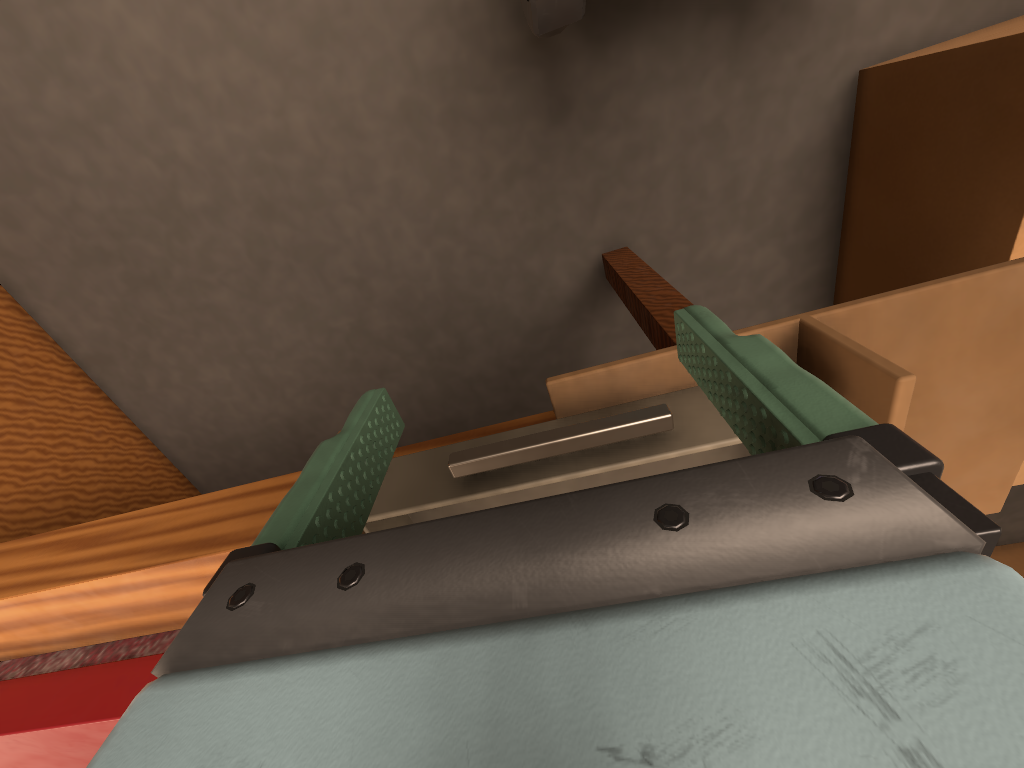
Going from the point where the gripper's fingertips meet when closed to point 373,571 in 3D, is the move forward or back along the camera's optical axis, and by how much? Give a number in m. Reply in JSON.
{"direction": "back", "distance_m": 0.089}

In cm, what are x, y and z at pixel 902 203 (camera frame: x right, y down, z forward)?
(71.8, -33.2, 73.1)

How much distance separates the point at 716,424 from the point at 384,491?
207mm

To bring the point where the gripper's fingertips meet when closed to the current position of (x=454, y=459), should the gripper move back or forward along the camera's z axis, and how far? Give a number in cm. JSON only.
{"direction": "forward", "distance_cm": 8.2}

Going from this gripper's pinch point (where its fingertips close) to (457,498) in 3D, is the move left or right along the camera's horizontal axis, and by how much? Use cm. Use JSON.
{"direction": "left", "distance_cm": 3.8}

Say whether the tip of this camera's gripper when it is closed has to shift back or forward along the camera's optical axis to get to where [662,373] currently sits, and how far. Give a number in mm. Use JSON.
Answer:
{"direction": "forward", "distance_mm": 104}

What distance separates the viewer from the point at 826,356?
22.1 cm

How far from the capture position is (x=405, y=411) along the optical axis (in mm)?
1156

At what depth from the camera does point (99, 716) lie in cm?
36.2

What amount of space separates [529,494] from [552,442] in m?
0.093

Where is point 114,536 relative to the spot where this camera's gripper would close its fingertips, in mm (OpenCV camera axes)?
(-449, 174, 291)

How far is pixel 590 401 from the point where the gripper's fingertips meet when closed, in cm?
12.5

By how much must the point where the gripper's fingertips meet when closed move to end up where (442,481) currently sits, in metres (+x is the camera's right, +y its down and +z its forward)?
(-0.050, 0.066, 0.099)

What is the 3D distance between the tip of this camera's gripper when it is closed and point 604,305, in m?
0.887

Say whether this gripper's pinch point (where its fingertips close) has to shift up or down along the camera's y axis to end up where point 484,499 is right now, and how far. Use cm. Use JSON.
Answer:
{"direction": "down", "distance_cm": 9.2}

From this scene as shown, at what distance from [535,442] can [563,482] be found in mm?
82

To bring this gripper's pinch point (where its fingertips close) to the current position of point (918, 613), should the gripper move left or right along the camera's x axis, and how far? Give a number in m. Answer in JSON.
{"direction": "right", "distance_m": 0.033}

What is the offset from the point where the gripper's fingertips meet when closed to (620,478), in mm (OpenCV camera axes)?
(73, 73, 138)

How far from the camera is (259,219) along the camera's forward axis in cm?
89.4

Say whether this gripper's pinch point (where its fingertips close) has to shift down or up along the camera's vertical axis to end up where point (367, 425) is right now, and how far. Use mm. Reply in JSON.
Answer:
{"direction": "down", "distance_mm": 19}
